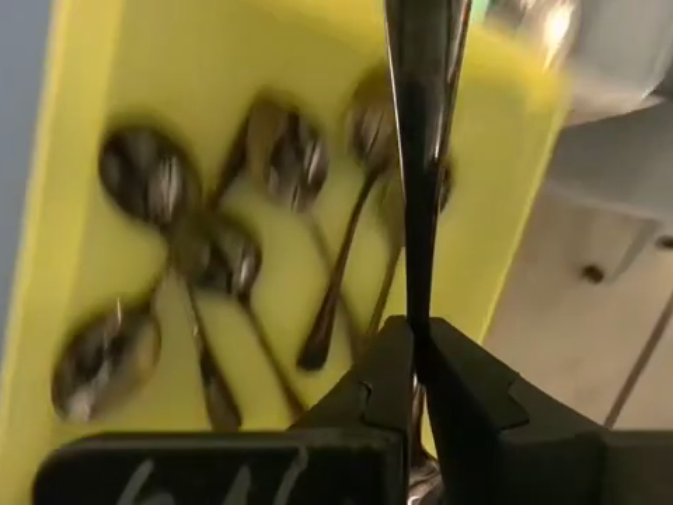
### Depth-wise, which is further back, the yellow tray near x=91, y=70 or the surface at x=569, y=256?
surface at x=569, y=256

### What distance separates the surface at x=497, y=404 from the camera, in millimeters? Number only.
63

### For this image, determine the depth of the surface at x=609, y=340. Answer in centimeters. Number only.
146

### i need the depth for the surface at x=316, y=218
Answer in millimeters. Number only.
244

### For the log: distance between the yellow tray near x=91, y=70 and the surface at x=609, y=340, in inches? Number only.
66

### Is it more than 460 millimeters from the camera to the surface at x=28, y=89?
No.

